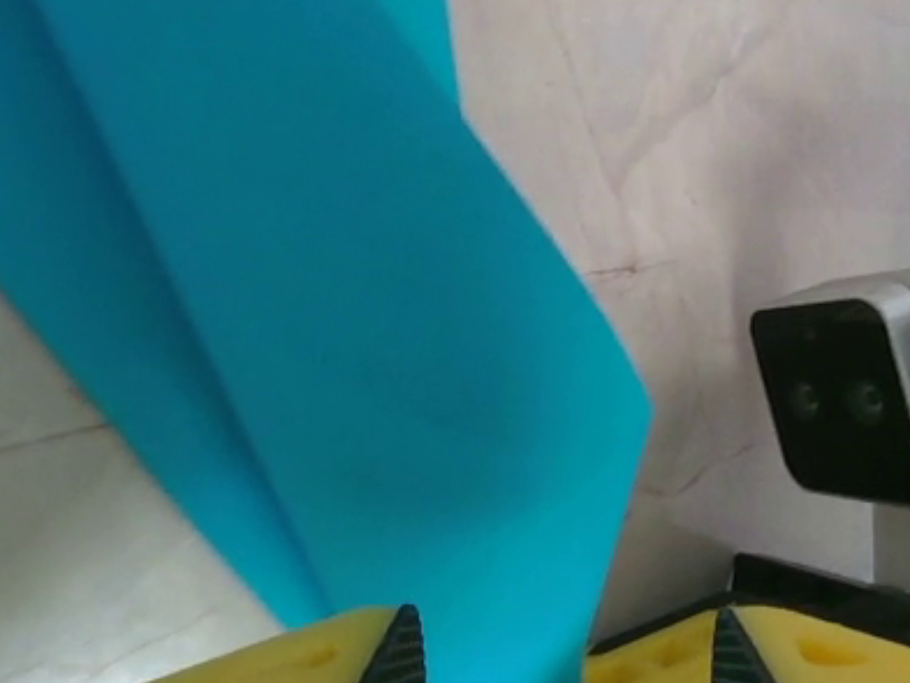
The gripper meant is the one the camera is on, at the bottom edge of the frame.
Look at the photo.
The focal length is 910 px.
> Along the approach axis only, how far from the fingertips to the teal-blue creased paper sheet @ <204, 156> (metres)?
about 0.033 metres
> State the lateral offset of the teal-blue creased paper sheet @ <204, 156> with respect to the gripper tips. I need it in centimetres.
4.1 centimetres to the left
